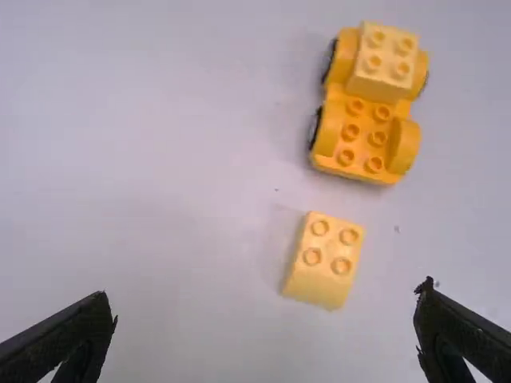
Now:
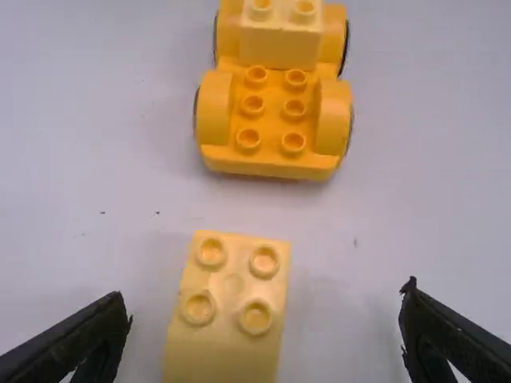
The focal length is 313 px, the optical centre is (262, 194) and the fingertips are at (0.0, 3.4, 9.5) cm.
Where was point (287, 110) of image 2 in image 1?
[374, 138]
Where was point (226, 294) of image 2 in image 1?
[326, 250]
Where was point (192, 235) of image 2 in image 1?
[307, 213]
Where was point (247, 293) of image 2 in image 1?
[338, 252]
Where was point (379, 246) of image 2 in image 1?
[411, 234]
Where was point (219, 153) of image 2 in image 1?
[326, 162]
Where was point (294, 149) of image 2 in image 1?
[375, 169]
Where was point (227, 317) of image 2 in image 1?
[327, 263]
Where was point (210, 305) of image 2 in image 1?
[319, 255]
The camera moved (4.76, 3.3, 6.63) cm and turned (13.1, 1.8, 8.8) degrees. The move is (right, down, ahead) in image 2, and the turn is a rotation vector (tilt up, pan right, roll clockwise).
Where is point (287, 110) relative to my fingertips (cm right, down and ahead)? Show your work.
Same point in image 1: (374, 138)
Lens distortion: small
Corrected for the turn = (374, 138) rotated by (-13.1, -1.8, -8.8) degrees = (357, 195)
Parallax in y = 195 − 110 = 85 px
Pixels from centre = 195 − 194 = 1 px
Depth = (focal length × move down − pixels from centre × move ahead) / parallax = (313 × 3.3 − 1 × 6.63) / 85 = (1032.9 − 6.63) / 85 = 1026.27 / 85 = 12.1 cm
Right of the camera = (x − centre x) × depth / focal length = (287 − 262) × 12.1 / 313 = 1.0 cm
Down from the camera = (y − centre y) × depth / focal length = (110 − 194) × 12.1 / 313 = -3.2 cm
From the fingertips = (right, down, depth) − fingertips = (1.0, -3.2, 12.1) − (0.0, 3.4, 9.5) = (1.0, -6.6, 2.6) cm
Is that point where the fingertips would close? no
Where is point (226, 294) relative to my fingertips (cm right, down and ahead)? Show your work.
Same point in image 1: (326, 250)
Lens distortion: small
Corrected for the turn = (326, 250) rotated by (-13.1, -1.8, -8.8) degrees = (334, 317)
Parallax in x = 334 − 226 = 108 px
Pixels from centre = 334 − 262 = 72 px
Depth = (focal length × move right − pixels from centre × move ahead) / parallax = (313 × 4.76 − 72 × 6.63) / 108 = (1489.88 − 477.36) / 108 = 1012.52 / 108 = 9.4 cm
Right of the camera = (x − centre x) × depth / focal length = (226 − 262) × 9.4 / 313 = -1.1 cm
Down from the camera = (y − centre y) × depth / focal length = (294 − 194) × 9.4 / 313 = 3.0 cm
From the fingertips = (right, down, depth) − fingertips = (-1.1, 3.0, 9.4) − (0.0, 3.4, 9.5) = (-1.1, -0.4, -0.1) cm
Is that point where the fingertips would close? yes
